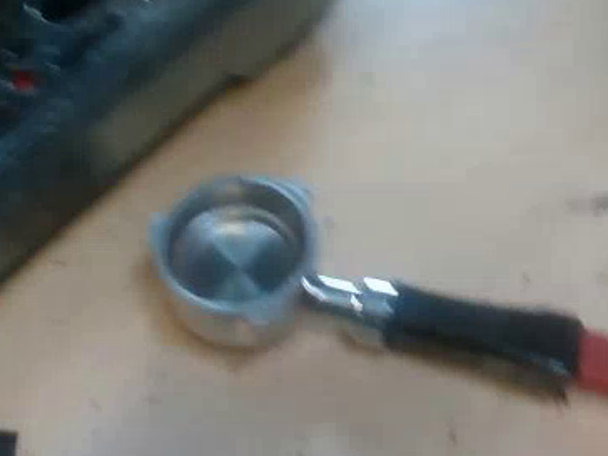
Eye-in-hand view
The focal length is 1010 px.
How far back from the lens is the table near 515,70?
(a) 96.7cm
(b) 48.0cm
b
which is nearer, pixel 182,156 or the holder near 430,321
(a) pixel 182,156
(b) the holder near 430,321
b
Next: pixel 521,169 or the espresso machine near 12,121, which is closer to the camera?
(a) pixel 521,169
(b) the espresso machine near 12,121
b
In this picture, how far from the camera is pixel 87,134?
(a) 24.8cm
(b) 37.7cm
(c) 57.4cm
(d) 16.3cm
b
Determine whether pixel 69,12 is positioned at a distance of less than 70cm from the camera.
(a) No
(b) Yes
b
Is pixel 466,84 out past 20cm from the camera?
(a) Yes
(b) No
a
